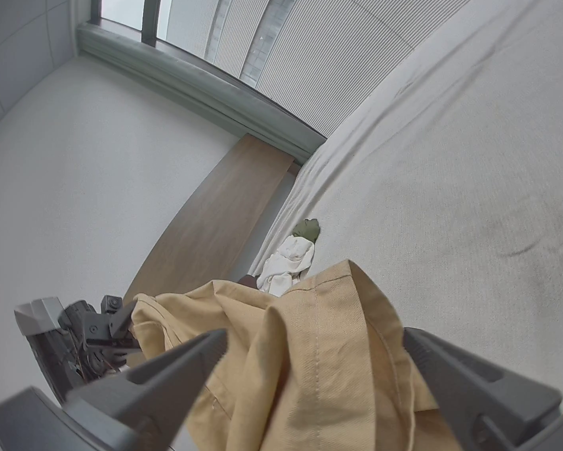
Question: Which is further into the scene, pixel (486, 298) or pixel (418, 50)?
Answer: Of pixel (486, 298) and pixel (418, 50), the more remote from the camera is pixel (418, 50).

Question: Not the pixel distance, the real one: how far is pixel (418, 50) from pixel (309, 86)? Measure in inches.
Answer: Pixel (418, 50) and pixel (309, 86) are 26.2 inches apart.

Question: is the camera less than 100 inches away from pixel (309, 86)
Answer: yes

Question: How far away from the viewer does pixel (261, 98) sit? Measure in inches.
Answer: Pixel (261, 98) is at a depth of 46.3 inches.

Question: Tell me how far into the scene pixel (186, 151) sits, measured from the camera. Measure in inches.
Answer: Judging by eye, pixel (186, 151) is 49.5 inches from the camera.

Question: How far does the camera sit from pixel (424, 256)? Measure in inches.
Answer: In camera coordinates, pixel (424, 256) has a depth of 6.2 inches.

